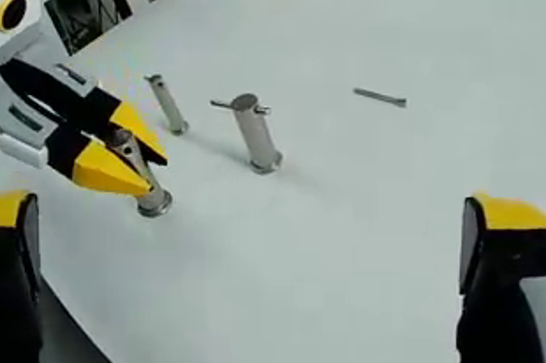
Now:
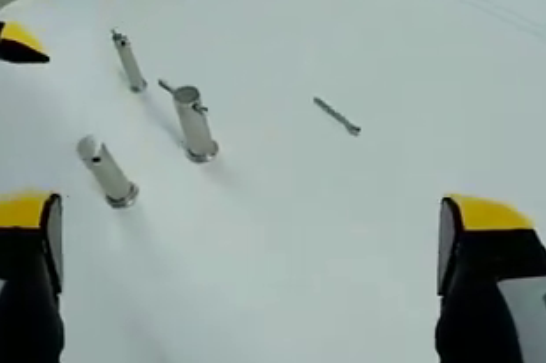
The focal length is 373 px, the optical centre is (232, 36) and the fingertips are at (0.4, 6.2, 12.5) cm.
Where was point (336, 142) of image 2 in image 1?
[387, 120]
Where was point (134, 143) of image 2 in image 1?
[200, 173]
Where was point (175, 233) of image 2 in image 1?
[267, 241]
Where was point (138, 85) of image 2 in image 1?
[180, 128]
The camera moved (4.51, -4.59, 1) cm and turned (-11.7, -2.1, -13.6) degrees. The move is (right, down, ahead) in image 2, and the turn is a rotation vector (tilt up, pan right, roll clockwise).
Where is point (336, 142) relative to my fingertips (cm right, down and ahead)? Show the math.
In image 1: (387, 120)
Lens distortion: large, but it mostly cancels out here
Without the rotation = (387, 120) rotated by (11.7, 2.1, 13.6) degrees = (383, 79)
Shift in y = 79 - 142 = -63 px
Pixels from centre = 79 - 36 = 43 px
Depth = (focal length * move down - pixels from centre * move ahead) / shift = (373 * (-4.59) - 43 * 1) / (-63) = (-1712.07 - 43) / (-63) = -1755.07 / (-63) = 27.9 cm
Right of the camera ~ 8.2 cm
Down from the camera ~ 8.4 cm
Offset = (right, down, depth) - fingertips = (8.2, 8.4, 27.9) - (0.4, 6.2, 12.5) = (7.8, 2.2, 15.4) cm
Between the fingers? no
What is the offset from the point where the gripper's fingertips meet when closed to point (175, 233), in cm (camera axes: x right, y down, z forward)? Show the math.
In image 1: (267, 241)
Lens distortion: large, but it mostly cancels out here
Without the rotation = (267, 241) rotated by (11.7, 2.1, 13.6) degrees = (241, 155)
Shift in y = 155 - 233 = -78 px
Pixels from centre = 155 - 36 = 119 px
Depth = (focal length * move down - pixels from centre * move ahead) / shift = (373 * (-4.59) - 119 * 1) / (-78) = (-1712.07 - 119) / (-78) = -1831.07 / (-78) = 23.5 cm
Right of the camera ~ -4.0 cm
Down from the camera ~ 14.0 cm
Offset = (right, down, depth) - fingertips = (-4.0, 14.0, 23.5) - (0.4, 6.2, 12.5) = (-4.4, 7.8, 11.0) cm
Between the fingers? no
